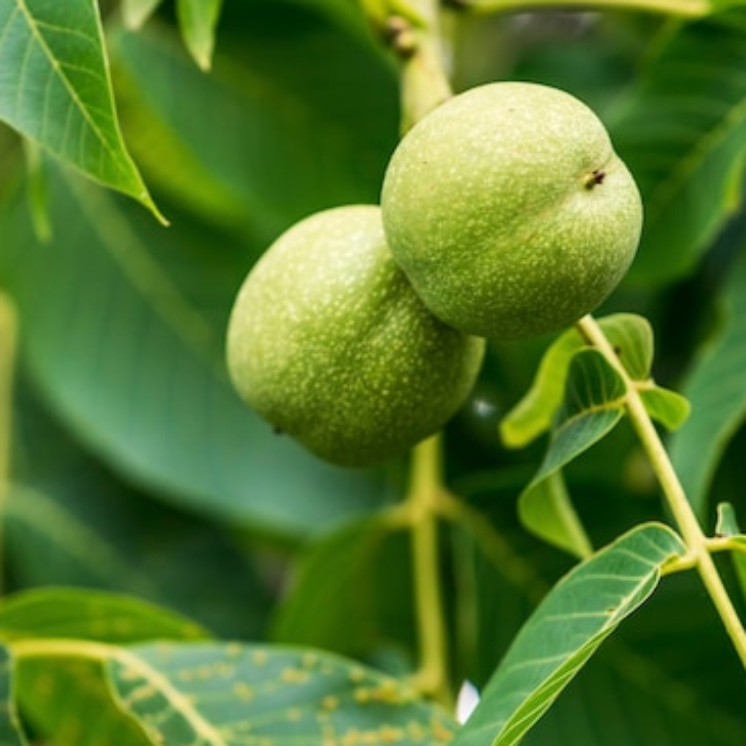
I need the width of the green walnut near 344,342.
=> 4.1 cm
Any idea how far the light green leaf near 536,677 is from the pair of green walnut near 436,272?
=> 6.5 cm
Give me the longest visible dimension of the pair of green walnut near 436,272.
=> 7.1 cm
